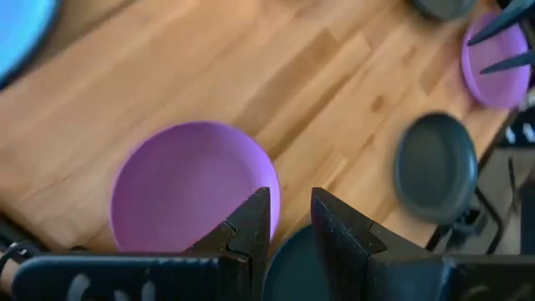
What horizontal-and-vertical displacement aligns the gripper with the light blue plate at (27, 15)? Roughly is fine.
26 centimetres to the left and 9 centimetres up

my fingertips and the purple plate at (194, 171), less than 50 centimetres apart?
Yes

What distance is the light blue plate at (27, 15) from the camera at? Roughly is fine.
Roughly 28 centimetres

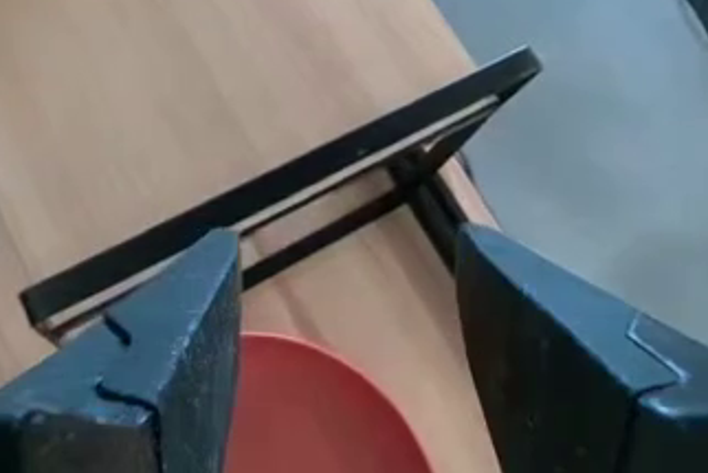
my fingertips and the orange plate at (328, 471), less than 20 centimetres apart?
No

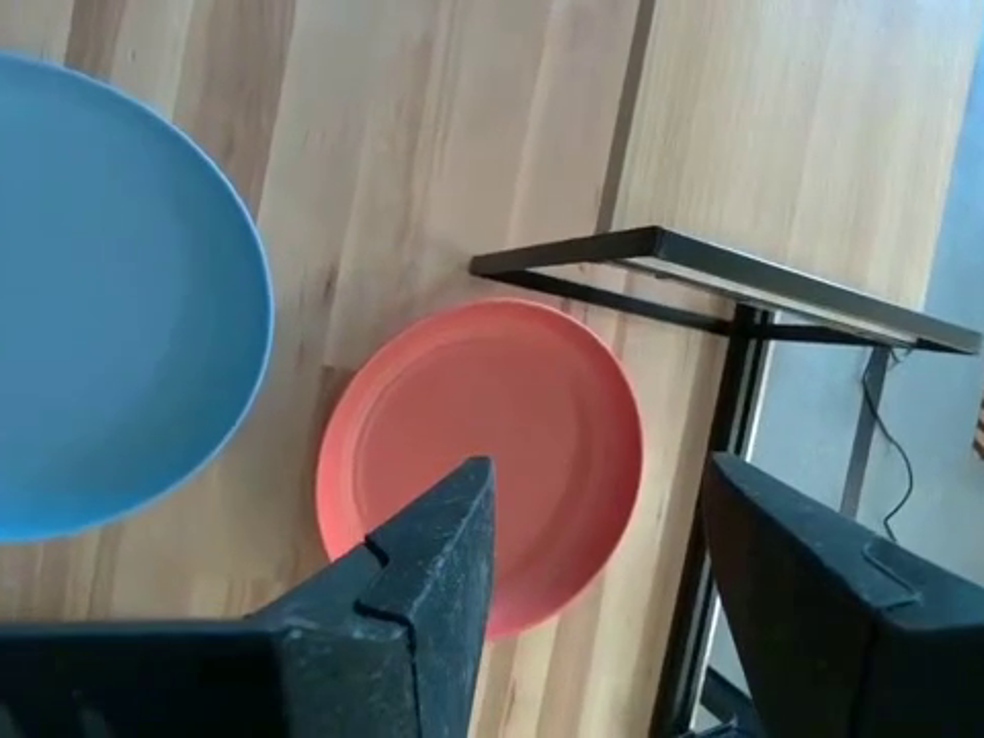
my fingertips and the orange plate at (497, 382), less than 17 centimetres apart?
No

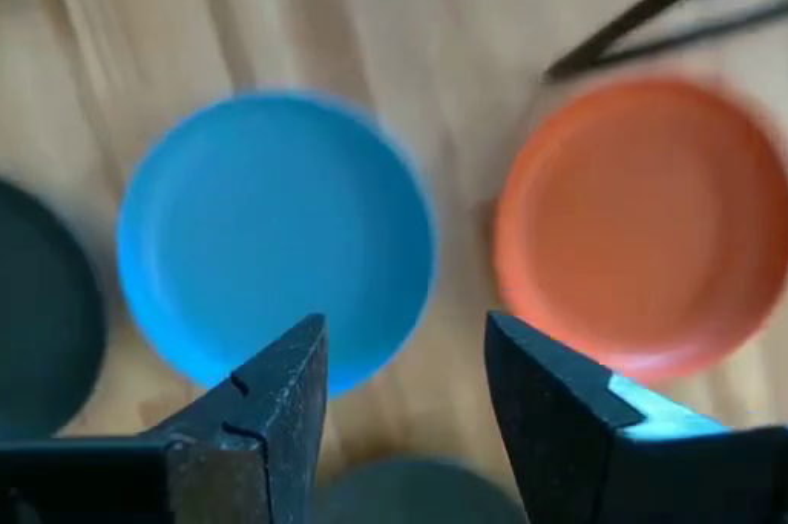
my fingertips and the light blue plate at (278, 232), less than 10 centimetres apart?
No

